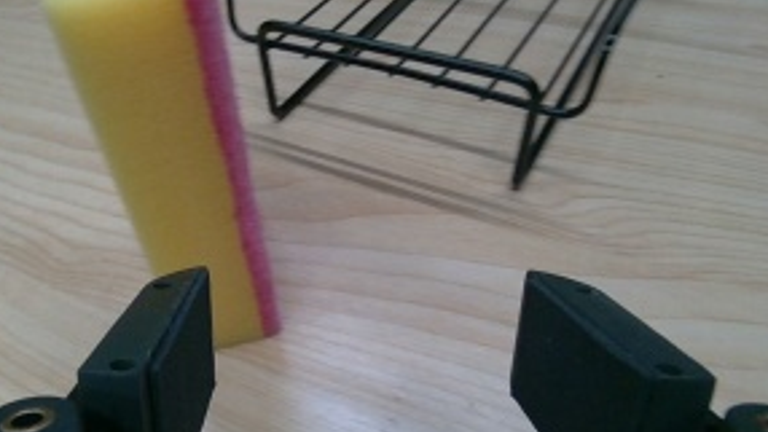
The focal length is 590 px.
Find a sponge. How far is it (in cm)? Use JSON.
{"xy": [138, 17], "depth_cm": 10.2}
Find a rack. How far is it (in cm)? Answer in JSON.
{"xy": [511, 44], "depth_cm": 28.7}
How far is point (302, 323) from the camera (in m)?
0.18
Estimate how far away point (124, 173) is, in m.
0.13
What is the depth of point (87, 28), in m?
0.10
